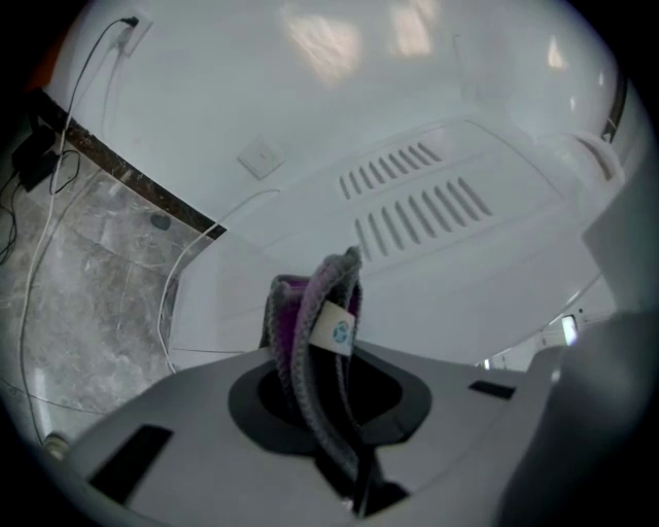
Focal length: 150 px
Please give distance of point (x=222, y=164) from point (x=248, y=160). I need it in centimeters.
about 7.2 cm
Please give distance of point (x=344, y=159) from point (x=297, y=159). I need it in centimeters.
about 12.2 cm
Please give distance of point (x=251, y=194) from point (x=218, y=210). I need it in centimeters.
about 13.8 cm
